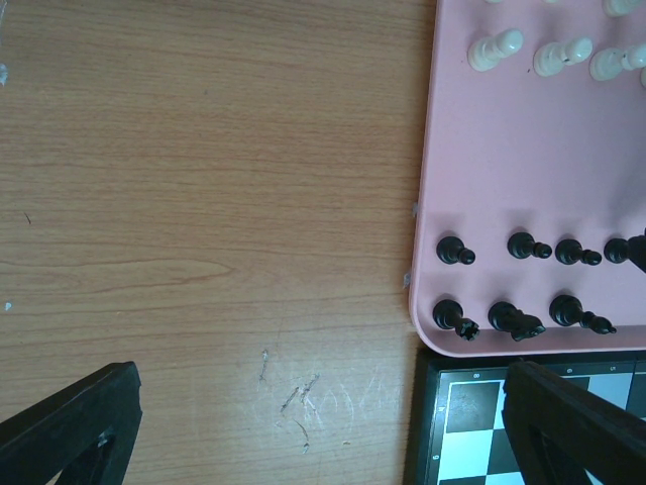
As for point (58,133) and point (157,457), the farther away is point (157,457).
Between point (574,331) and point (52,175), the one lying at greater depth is point (574,331).
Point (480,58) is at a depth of 19.9 cm.
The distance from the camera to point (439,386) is 22.3 cm.
